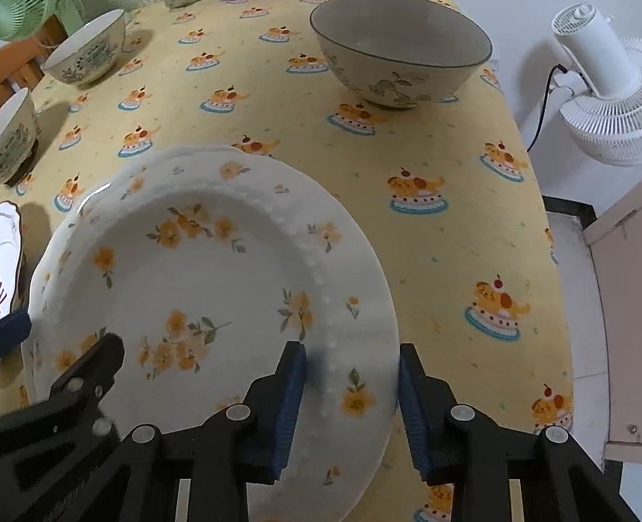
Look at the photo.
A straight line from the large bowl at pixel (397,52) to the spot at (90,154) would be 287 millimetres long.
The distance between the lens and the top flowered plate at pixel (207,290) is 149 millimetres.
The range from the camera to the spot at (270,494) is 100 millimetres.
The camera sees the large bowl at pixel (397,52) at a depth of 215 millimetres.
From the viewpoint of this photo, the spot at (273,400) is 82 millimetres away.
